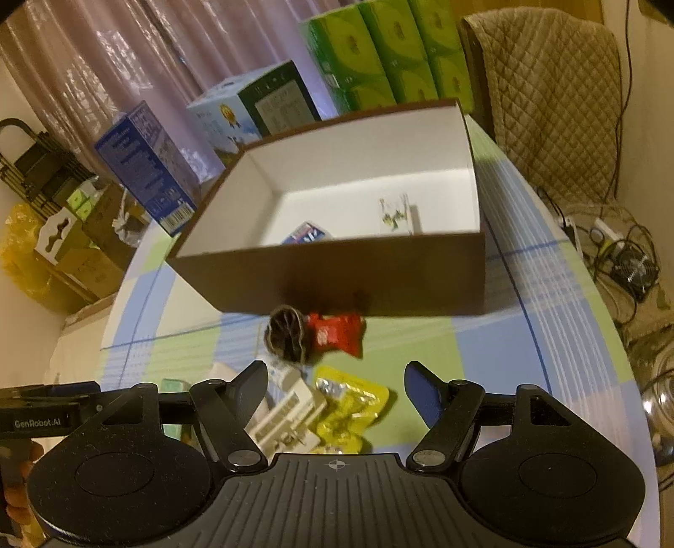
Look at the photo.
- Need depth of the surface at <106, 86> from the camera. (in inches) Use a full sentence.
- The surface at <106, 86> lies at roughly 39.6 inches from the camera.
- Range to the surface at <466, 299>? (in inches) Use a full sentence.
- The distance from the camera to the surface at <466, 299> is 10.5 inches.
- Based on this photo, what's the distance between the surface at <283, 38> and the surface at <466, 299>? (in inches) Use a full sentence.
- As the crow flies, the surface at <283, 38> to the surface at <466, 299> is 53.1 inches.
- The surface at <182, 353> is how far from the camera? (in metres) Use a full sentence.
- Along the camera's viewing axis, the surface at <182, 353> is 0.402 metres out.
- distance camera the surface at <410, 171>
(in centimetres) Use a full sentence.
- From the viewpoint of this photo, the surface at <410, 171> is 43.1 centimetres away.
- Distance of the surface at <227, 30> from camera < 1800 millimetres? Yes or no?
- Yes
